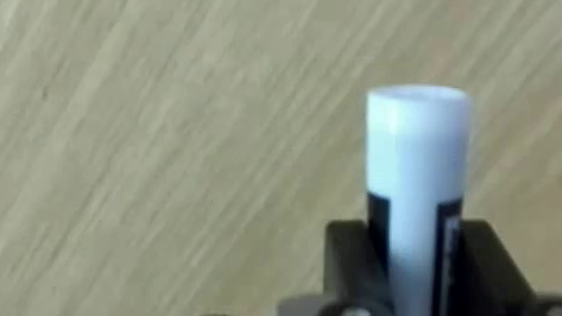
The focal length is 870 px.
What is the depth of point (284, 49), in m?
0.28
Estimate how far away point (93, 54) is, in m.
0.29
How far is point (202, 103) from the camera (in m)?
0.28
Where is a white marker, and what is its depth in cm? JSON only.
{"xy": [417, 112], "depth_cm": 14.8}
